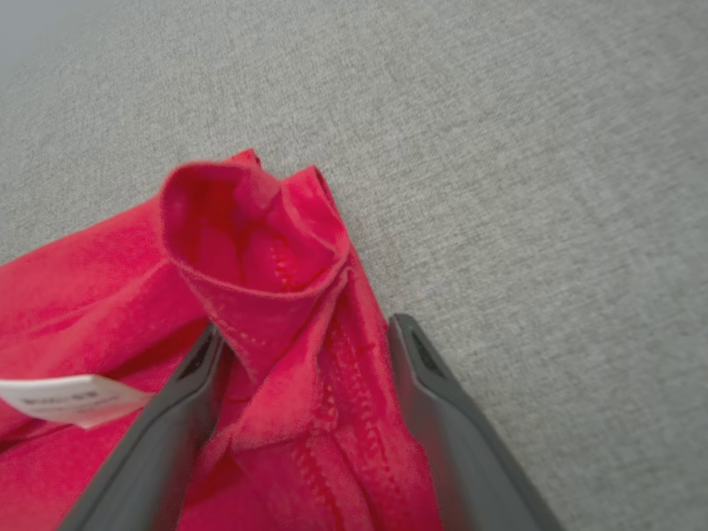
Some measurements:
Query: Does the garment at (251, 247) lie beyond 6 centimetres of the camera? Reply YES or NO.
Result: YES
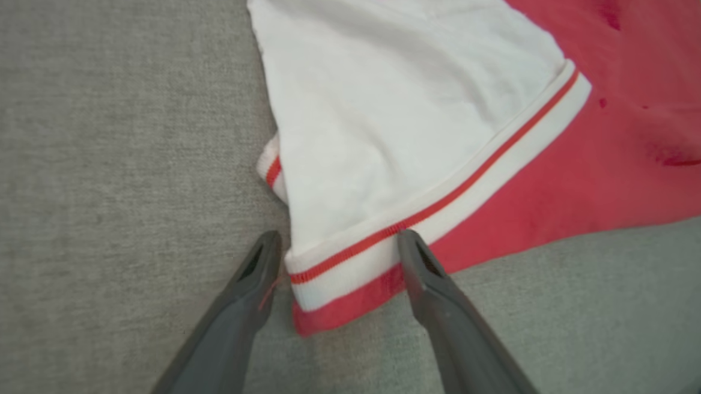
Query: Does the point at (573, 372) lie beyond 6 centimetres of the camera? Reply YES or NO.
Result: YES
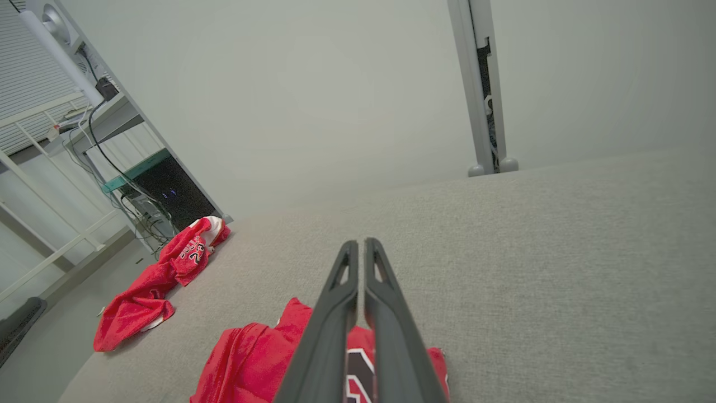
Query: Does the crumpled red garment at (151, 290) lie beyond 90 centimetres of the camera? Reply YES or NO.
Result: NO
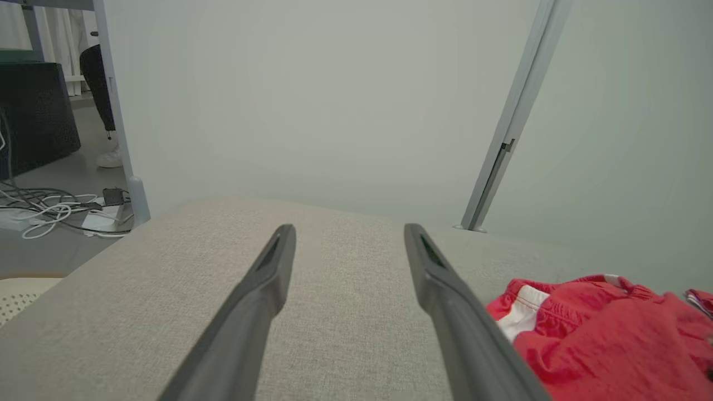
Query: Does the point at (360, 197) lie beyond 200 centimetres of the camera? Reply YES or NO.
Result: NO
